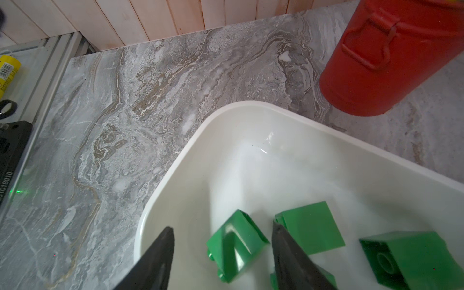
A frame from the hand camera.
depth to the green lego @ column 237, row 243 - 13 cm.
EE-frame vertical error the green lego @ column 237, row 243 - Down 4 cm.
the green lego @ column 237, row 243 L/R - Right.
